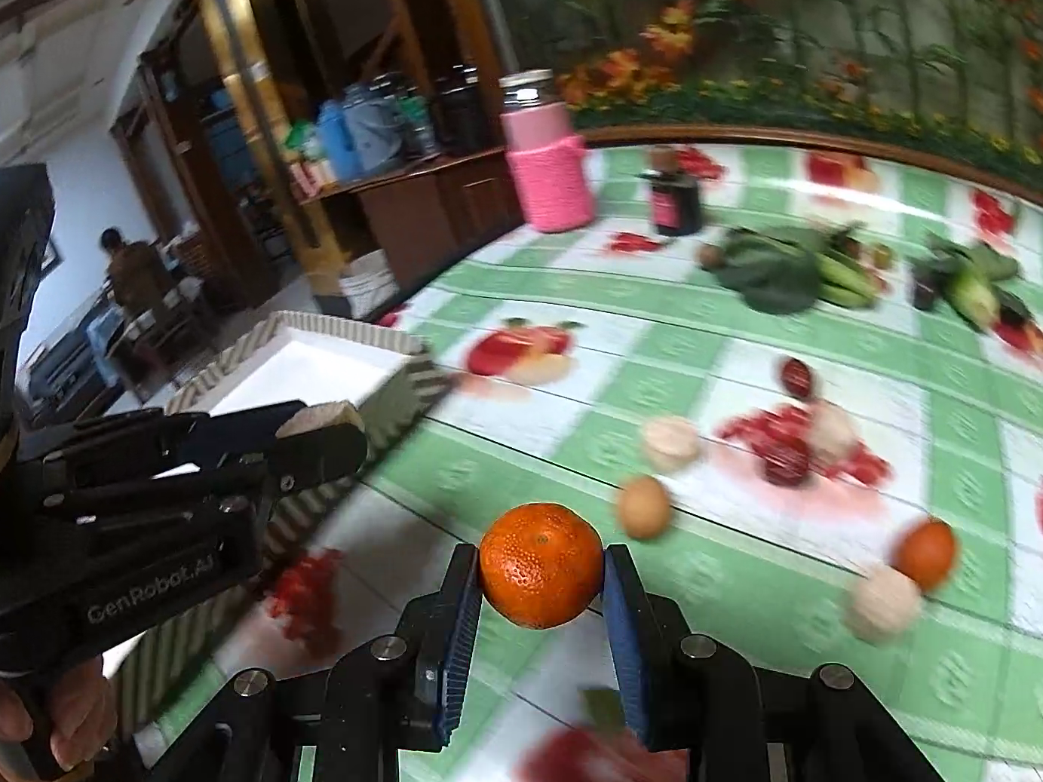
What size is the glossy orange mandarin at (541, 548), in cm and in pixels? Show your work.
True span ≈ 3.2 cm
Endpoints: (541, 502), (541, 629)
Apparent span = 629 - 502 = 127 px
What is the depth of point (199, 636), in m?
0.186
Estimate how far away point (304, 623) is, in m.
0.201
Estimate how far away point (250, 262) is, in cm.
302.3
